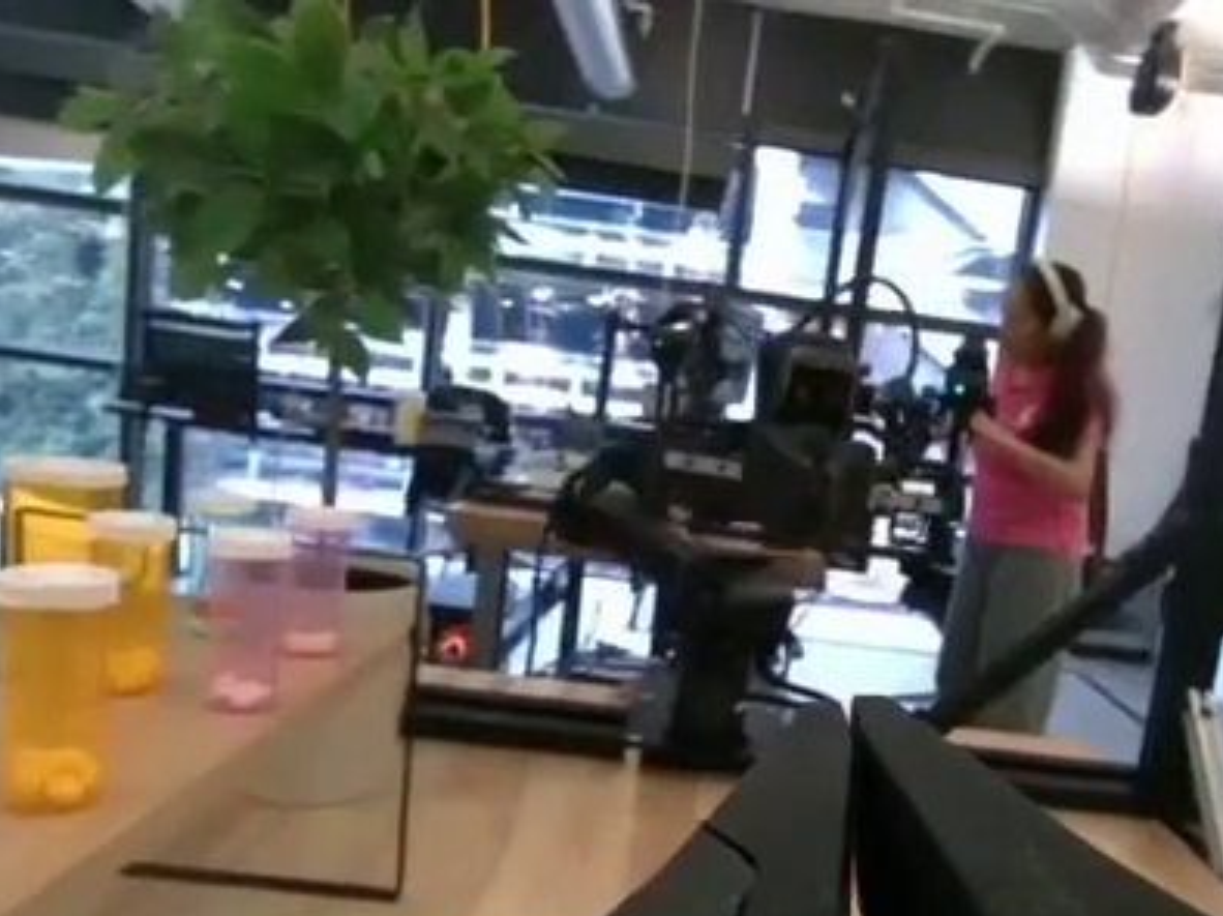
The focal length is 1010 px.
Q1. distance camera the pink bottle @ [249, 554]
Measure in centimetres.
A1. around 33.7 cm

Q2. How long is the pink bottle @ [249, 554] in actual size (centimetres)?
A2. around 6.5 cm

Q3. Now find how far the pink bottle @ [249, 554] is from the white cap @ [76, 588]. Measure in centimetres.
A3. around 8.7 cm

